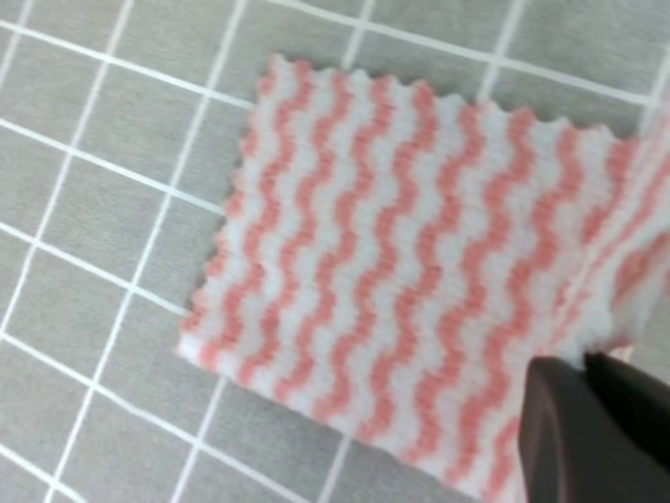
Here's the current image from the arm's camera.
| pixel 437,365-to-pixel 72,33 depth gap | 2.8 inches. |
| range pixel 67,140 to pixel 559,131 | 7.8 inches. |
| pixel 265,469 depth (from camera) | 9.1 inches. |
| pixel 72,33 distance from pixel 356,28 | 5.1 inches. |
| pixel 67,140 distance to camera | 10.8 inches. |
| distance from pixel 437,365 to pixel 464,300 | 0.9 inches. |
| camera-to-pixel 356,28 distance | 9.4 inches. |
